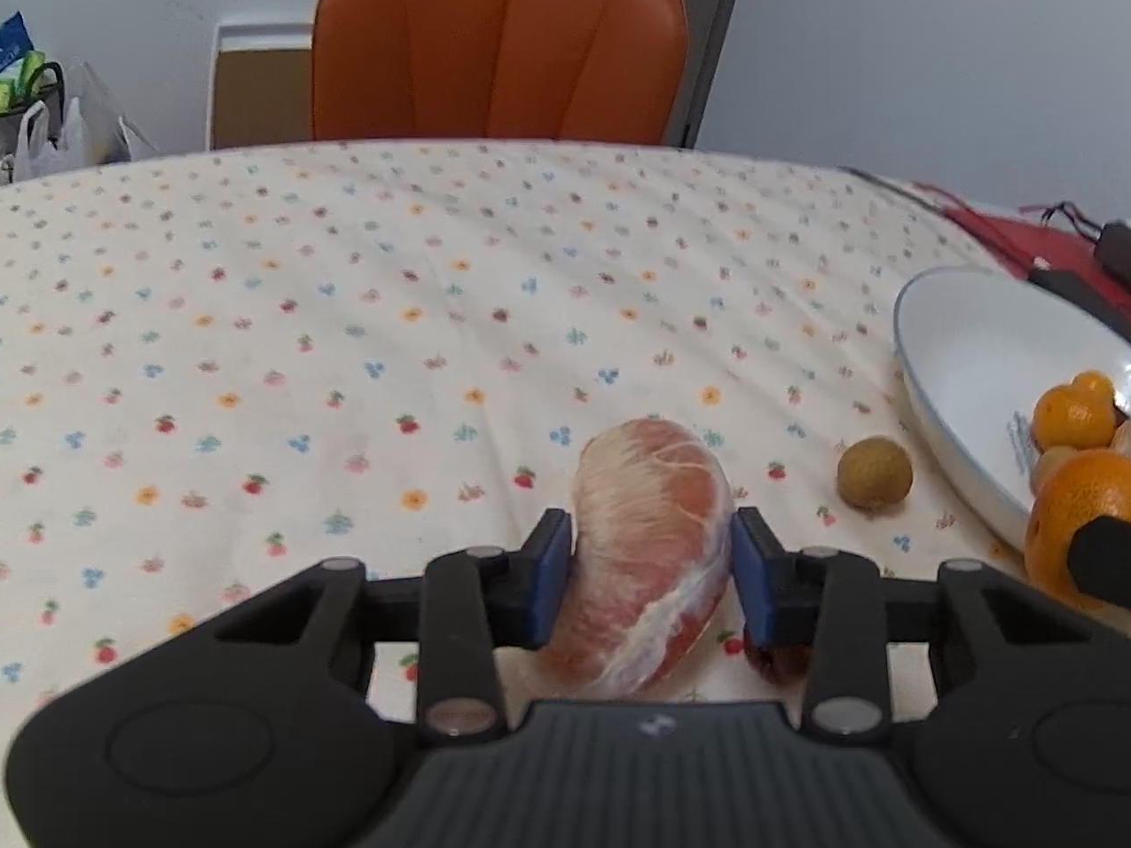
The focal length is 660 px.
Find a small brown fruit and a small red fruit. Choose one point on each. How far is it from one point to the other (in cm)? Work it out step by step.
Small brown fruit: pixel (876, 485), depth ≈ 21.6 cm
Small red fruit: pixel (774, 663), depth ≈ 16.2 cm
Offset across the image ≈ 5.9 cm
Depth offset = 21.6 - 16.2 = 5.4 cm
Total distance = √(offset across the image² + depth offset²) = √(5.9² + 5.4²) = 8.0 cm
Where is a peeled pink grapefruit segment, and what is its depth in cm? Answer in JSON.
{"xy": [650, 556], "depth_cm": 13.3}
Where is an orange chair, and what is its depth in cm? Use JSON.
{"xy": [499, 19], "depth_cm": 78.3}
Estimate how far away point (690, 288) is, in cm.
31.5
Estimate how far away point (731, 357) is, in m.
0.279
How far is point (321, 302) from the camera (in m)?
0.246
